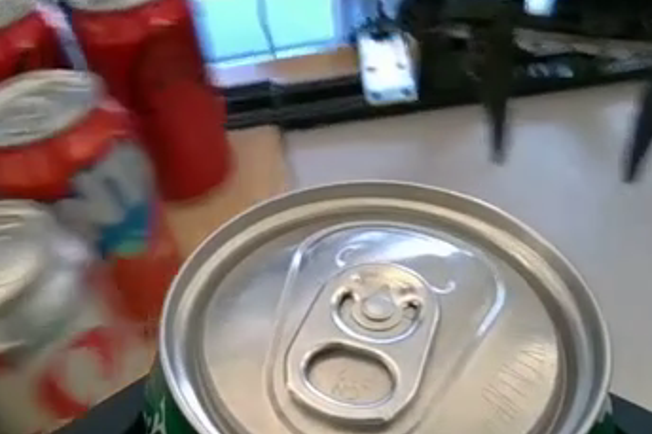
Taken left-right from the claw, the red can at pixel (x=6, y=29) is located 14.6 cm to the left.
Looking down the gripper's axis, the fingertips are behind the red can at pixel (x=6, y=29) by 23.7 cm.
